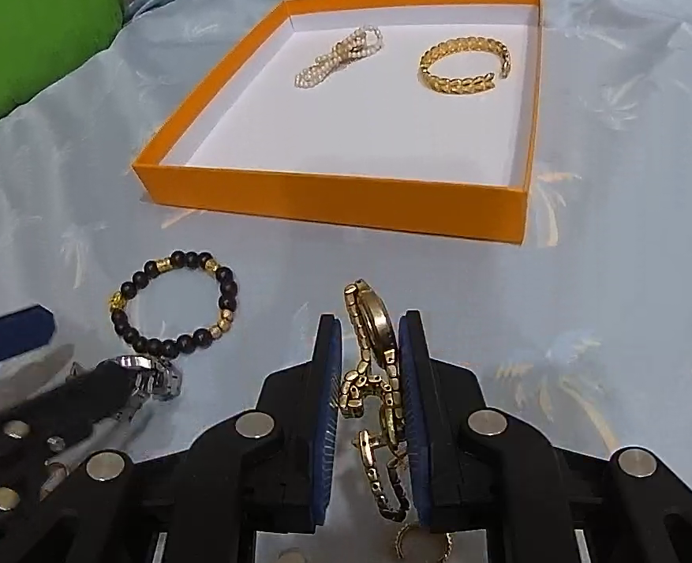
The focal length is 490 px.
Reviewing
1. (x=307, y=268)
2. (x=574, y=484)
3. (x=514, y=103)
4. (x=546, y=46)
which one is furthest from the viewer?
(x=546, y=46)

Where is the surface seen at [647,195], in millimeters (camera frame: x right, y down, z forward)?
(137, -35, 189)

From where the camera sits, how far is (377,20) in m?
0.33

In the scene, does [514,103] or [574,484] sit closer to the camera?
[574,484]

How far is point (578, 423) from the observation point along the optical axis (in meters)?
0.15

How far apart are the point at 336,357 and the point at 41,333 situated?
149 mm

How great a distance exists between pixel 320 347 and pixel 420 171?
0.491 feet

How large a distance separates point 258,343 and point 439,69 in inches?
8.02

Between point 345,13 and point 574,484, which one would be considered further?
point 345,13

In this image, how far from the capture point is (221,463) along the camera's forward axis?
73 millimetres

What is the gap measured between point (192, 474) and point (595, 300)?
0.16 m

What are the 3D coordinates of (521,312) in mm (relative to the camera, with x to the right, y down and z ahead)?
(66, 13, 177)

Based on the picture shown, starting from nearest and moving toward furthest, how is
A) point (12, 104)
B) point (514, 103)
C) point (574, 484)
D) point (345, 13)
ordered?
point (574, 484), point (514, 103), point (345, 13), point (12, 104)

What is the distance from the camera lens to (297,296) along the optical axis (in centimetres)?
20.7

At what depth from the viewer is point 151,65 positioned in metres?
0.38

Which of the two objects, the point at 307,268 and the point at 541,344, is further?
the point at 307,268

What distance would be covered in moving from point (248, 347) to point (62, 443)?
0.09 meters

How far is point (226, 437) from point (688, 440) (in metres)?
0.14

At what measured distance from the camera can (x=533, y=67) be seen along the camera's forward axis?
262 mm

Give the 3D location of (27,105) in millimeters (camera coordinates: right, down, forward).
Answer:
(-363, -181, 439)

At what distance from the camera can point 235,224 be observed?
0.797 ft

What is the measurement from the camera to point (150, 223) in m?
0.26

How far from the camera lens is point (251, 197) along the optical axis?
9.06 inches
